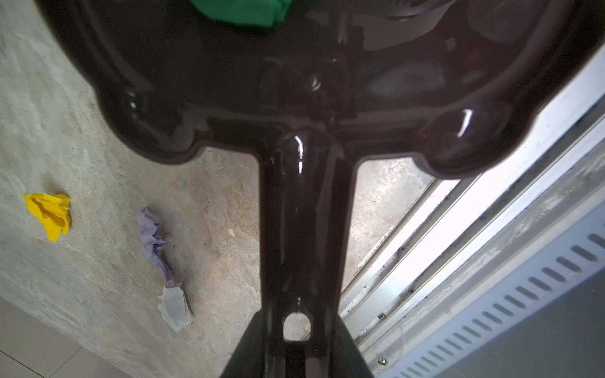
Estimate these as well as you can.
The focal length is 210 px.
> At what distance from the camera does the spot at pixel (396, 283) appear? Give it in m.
0.201
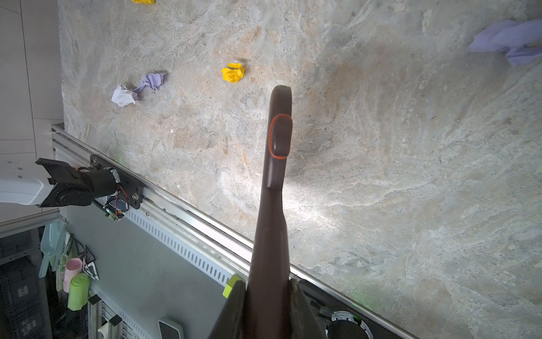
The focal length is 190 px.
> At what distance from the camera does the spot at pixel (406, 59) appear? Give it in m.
0.228
